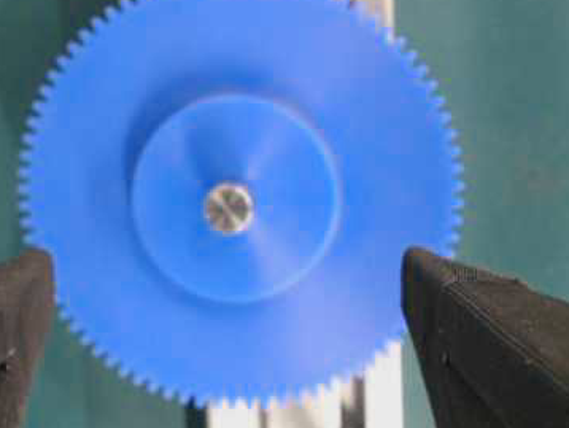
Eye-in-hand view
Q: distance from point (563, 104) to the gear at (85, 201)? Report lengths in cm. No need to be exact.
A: ~15cm.
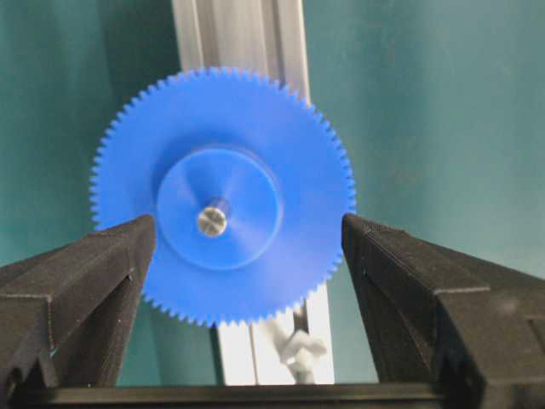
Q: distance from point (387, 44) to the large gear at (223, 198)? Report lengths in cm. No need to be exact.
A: ~12cm.
